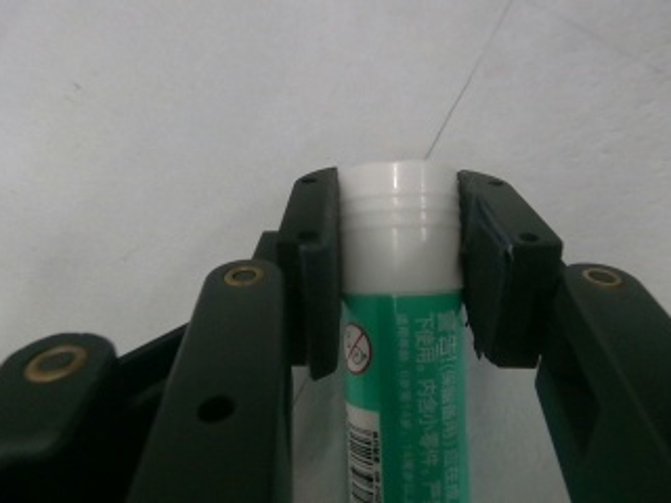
Find the distance between the glue stick located at (399, 346) and the camera. Use inches. Round it.
It's roughly 3 in from the lens.
Which object lies further away from the lens, the surface at (533, 128) or the surface at (581, 449)?
The surface at (533, 128), by depth.
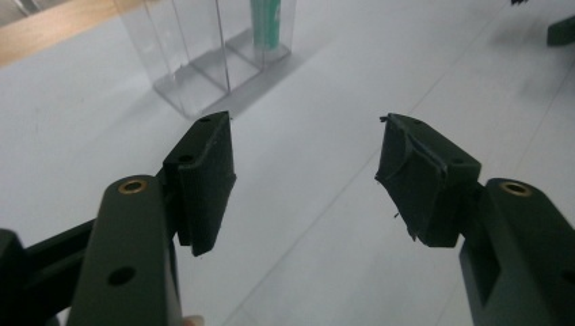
Find the distance between the box located at (204, 55) and the camera. Use inches. Round it.
It's roughly 9 in from the lens.
Which object lies further away from the lens, the surface at (79, 194) or the green tube located at (266, 21)?
The green tube located at (266, 21), by depth.
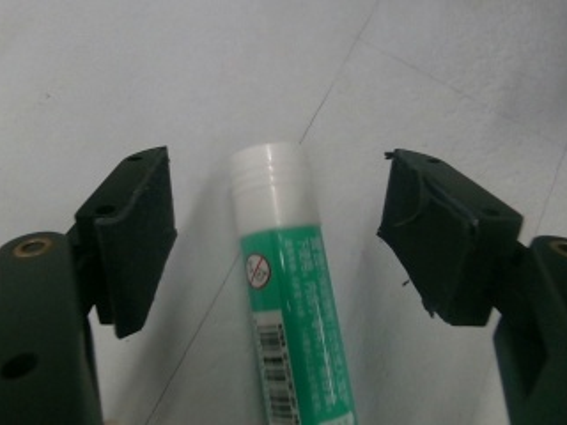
Find the distance between the green glue stick located at (287, 293) and the camera. Use inches. Round it.
It's roughly 4 in from the lens.
Which object lies further away from the lens, the surface at (339, 383) or the surface at (202, 294)?
The surface at (202, 294), by depth.
